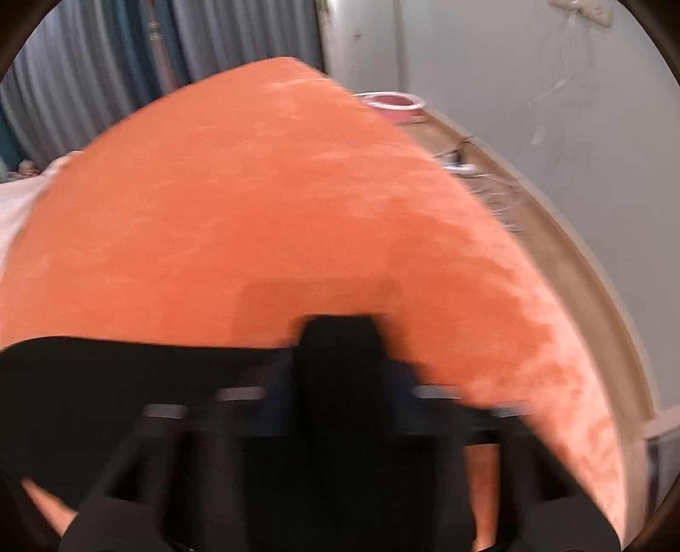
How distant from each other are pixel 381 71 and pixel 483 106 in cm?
87.5

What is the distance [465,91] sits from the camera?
2.987ft

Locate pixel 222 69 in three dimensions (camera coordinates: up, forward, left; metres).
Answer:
(1.184, 1.014, 0.669)

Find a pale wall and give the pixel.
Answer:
(510, 64)

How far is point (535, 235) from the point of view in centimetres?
82.4

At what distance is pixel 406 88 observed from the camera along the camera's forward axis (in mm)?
1292

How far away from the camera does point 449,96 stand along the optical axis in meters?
1.026

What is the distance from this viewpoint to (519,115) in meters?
0.703

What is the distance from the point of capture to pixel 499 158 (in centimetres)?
92.8

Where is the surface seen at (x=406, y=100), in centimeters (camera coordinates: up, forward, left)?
(105.6, 126.1, -39.6)

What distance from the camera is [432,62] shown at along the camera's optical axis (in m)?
0.985

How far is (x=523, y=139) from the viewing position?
2.448 ft
